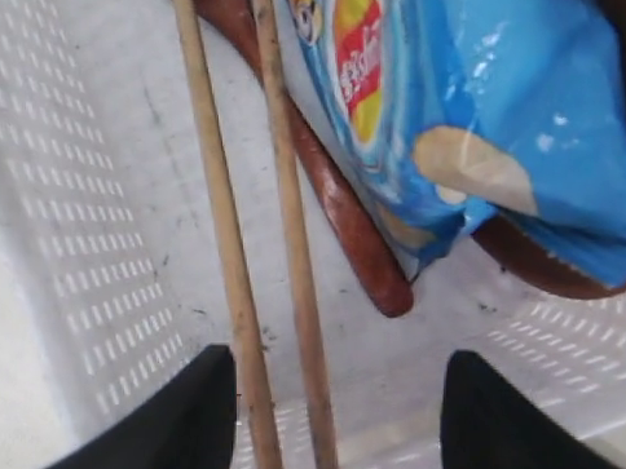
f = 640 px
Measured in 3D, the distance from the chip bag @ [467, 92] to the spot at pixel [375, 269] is ten centimetres.
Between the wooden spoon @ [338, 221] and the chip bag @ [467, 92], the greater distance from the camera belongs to the wooden spoon.
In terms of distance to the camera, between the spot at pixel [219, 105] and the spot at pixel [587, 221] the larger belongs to the spot at pixel [219, 105].
